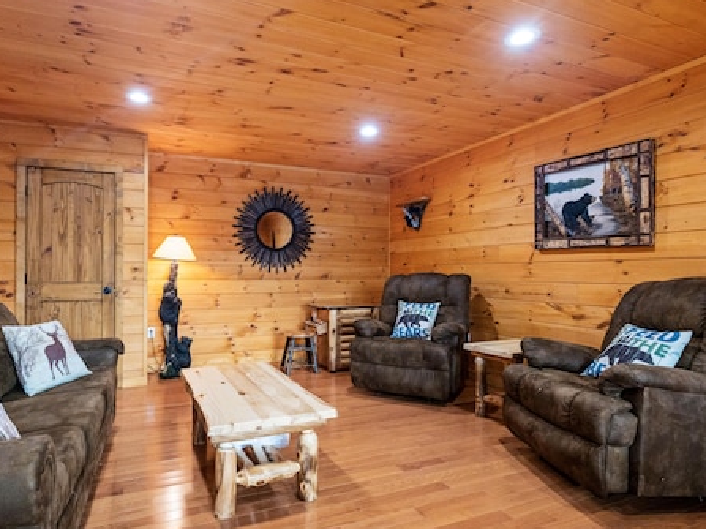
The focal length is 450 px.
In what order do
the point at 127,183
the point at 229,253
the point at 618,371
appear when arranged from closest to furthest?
the point at 618,371
the point at 127,183
the point at 229,253

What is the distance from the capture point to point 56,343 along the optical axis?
2.48 m

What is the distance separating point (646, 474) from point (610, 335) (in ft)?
3.14

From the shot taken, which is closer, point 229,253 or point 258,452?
point 258,452

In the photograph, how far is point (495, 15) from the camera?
2208 millimetres

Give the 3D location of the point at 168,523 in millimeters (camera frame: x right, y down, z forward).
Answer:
(-793, 1106, 1842)

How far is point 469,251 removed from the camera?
173 inches

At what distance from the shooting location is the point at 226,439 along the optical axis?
1854mm

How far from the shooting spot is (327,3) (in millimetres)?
2083

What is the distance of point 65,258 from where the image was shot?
3661 mm

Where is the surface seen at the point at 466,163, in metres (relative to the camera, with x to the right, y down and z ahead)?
(1.10, -0.99, 4.49)

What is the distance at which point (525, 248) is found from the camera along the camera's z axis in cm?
384

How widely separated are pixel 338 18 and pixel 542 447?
2429mm

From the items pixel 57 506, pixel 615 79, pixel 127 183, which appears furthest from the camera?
pixel 127 183

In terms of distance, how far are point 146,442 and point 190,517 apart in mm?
984

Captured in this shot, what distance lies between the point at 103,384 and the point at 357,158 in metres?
3.40

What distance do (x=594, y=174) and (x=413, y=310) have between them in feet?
5.86

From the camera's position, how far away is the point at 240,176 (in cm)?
488

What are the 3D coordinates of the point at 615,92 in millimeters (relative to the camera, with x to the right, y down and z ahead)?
(1774, -1174, 3195)

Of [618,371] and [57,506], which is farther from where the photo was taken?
[618,371]

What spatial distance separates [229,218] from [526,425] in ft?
11.6

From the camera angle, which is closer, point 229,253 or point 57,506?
point 57,506

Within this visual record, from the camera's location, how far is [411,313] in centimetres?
413
